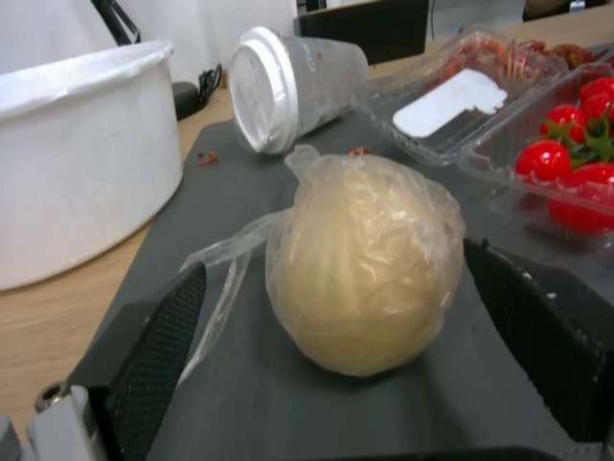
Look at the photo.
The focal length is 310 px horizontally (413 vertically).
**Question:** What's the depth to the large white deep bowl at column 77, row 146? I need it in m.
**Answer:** 0.195 m or so.

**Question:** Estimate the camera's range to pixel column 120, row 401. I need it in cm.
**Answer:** About 6.9 cm.

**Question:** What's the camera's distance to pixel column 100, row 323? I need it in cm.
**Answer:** I'd say 18.5 cm.

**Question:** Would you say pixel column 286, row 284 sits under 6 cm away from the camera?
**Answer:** nope

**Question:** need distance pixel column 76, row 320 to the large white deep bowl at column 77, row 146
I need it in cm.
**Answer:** About 8.2 cm, straight-line.

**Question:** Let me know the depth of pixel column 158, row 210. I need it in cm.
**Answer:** I'd estimate 26.7 cm.

